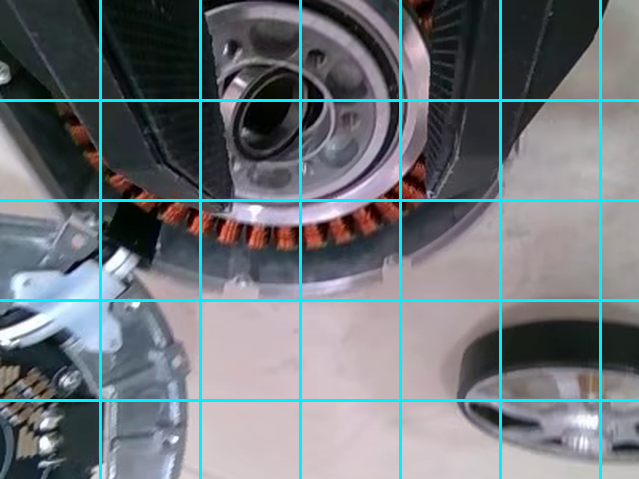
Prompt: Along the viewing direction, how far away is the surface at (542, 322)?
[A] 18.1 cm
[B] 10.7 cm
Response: [A] 18.1 cm

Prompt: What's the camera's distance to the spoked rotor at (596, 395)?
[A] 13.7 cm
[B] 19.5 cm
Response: [B] 19.5 cm

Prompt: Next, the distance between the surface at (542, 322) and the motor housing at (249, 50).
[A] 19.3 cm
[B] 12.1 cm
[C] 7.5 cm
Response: [B] 12.1 cm

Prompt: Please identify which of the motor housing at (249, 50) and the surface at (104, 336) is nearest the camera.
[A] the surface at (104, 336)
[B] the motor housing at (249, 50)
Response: [B] the motor housing at (249, 50)

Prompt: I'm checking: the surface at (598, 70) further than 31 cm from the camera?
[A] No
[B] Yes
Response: [A] No

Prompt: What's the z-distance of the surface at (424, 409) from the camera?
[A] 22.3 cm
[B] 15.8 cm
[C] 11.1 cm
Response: [A] 22.3 cm

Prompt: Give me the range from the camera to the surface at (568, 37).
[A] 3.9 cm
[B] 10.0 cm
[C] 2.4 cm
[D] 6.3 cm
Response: [D] 6.3 cm

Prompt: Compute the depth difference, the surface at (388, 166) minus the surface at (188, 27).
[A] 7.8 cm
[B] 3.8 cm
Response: [B] 3.8 cm

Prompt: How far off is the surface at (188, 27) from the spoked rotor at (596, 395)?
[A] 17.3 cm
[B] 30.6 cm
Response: [A] 17.3 cm

